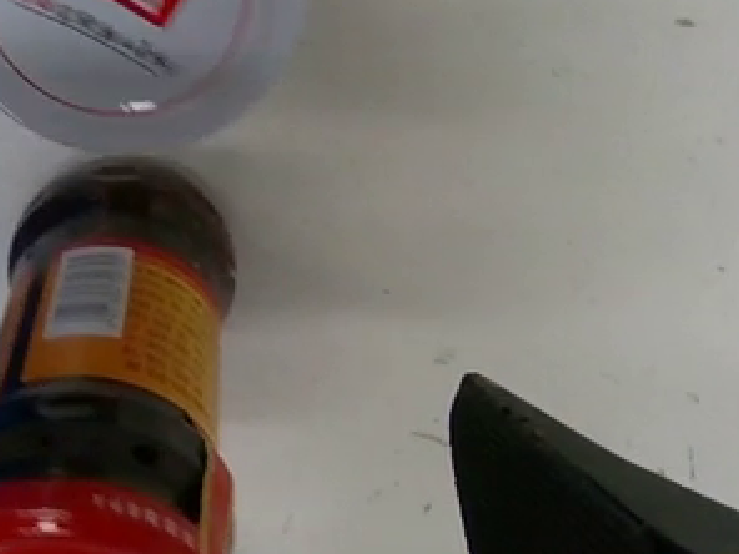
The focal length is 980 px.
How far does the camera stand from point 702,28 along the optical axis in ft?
0.90

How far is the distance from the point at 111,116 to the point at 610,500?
0.11m

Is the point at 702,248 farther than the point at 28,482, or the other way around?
the point at 702,248

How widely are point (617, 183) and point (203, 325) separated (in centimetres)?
13.3

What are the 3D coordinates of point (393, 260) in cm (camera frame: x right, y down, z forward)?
(0.6, -0.5, 30.8)

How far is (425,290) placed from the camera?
0.32 meters

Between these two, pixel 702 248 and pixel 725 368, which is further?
pixel 725 368

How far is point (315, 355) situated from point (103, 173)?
0.10 metres

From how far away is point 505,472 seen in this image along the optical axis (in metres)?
0.13

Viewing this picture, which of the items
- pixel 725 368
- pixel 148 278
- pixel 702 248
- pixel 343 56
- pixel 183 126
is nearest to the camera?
pixel 183 126

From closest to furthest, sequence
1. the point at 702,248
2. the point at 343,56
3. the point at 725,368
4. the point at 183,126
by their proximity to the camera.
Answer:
1. the point at 183,126
2. the point at 343,56
3. the point at 702,248
4. the point at 725,368

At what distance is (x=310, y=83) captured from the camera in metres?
0.27

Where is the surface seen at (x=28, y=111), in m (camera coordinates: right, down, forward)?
(-0.059, -0.029, 0.163)

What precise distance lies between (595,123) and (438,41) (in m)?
0.05

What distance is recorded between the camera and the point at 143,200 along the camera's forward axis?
0.26 m

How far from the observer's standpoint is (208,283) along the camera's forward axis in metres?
0.26

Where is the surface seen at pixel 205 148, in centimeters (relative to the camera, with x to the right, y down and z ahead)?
(-4.7, -3.7, 27.7)

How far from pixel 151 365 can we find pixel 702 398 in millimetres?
218

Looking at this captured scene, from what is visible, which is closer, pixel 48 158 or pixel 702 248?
pixel 48 158

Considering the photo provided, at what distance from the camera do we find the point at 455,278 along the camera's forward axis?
315mm

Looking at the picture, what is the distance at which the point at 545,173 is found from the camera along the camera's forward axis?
29.6cm

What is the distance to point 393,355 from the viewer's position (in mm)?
332

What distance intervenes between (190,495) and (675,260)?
18.9 cm
